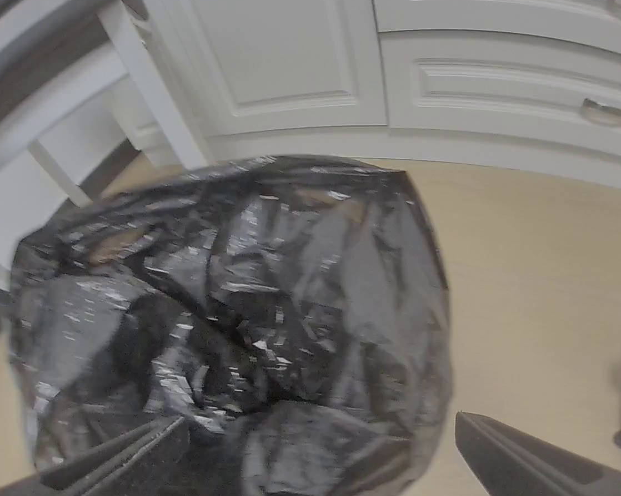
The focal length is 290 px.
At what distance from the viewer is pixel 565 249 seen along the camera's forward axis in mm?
366

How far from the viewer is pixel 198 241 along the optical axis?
0.183 meters

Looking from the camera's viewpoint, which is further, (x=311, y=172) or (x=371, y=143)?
(x=371, y=143)

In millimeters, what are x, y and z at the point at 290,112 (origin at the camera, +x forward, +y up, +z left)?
(592, 290, 43)

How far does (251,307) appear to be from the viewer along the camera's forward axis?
17.3 centimetres

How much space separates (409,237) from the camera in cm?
13.8

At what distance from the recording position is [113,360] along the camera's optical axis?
0.156 m

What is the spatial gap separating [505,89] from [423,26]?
0.168 m

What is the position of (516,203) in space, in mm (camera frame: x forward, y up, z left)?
(448, 86, -368)

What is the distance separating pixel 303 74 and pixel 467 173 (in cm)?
37.2

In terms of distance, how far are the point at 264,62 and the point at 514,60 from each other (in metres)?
0.441

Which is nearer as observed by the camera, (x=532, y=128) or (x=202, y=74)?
(x=532, y=128)

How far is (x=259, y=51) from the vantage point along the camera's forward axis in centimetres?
50.0

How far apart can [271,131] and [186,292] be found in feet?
1.838

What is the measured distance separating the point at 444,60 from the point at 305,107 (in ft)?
0.920

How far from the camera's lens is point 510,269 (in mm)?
374

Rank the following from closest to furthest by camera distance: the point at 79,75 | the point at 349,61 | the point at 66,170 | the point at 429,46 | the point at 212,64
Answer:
the point at 79,75, the point at 429,46, the point at 349,61, the point at 212,64, the point at 66,170

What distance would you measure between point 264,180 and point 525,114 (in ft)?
1.634

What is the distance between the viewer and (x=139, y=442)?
0.060 metres

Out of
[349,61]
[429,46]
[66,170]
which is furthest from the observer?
[66,170]

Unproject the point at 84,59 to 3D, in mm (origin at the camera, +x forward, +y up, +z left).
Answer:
(210, 189, 218)

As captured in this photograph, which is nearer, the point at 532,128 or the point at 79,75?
the point at 79,75

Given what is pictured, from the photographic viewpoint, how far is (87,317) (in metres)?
0.156
